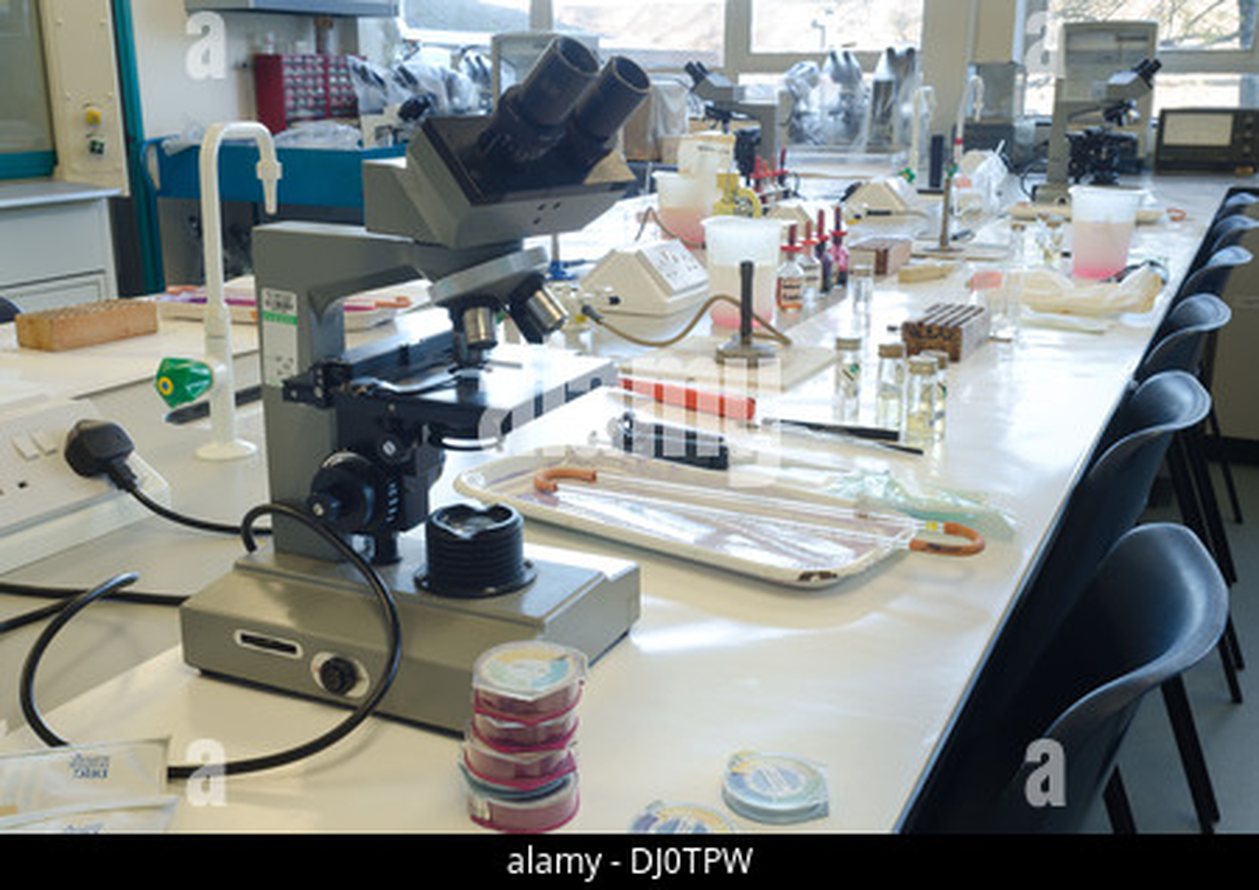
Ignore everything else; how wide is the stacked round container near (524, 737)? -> 5.3 cm
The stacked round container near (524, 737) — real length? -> 9.7 cm
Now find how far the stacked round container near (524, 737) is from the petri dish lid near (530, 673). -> 3.3 cm
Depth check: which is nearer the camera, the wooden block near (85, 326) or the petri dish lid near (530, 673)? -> The petri dish lid
